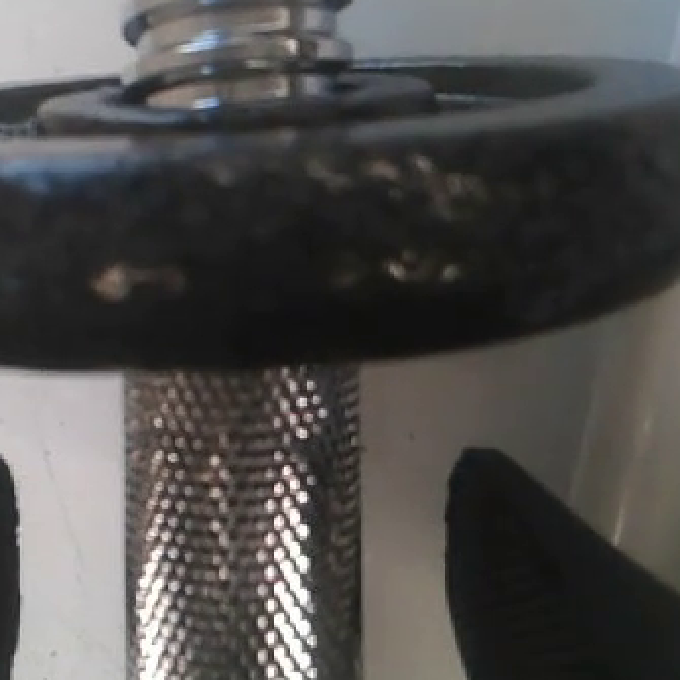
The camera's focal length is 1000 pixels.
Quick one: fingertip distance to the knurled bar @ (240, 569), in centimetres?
2.7 centimetres
